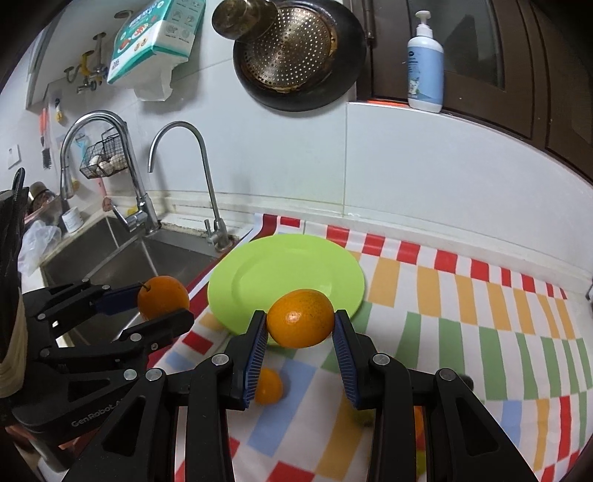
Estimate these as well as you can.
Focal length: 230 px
How far into the scene is pixel [353, 425], counting from the camera in centimeters?
Answer:
~16.9 centimeters
Please tell me the depth of pixel [215, 223] as seen from the camera. Use centimeters.
Answer:
~41.4 centimeters
Which object has the greater depth, pixel [171, 322] or pixel [384, 176]?
Answer:
Pixel [384, 176]
closest to cam between pixel [399, 138] and pixel [184, 142]?
Answer:
Pixel [399, 138]
Estimate the distance between the camera and pixel [283, 303]. Use centimeters.
Answer:
~11.0 centimeters
Taking depth into account, what's the distance between pixel [171, 322] and pixel [384, 176] in centimeters?
Answer:
~35.8 centimeters
For the log: distance between pixel [353, 425] and pixel [399, 138] in centimeters?
Answer:
~38.1 centimeters
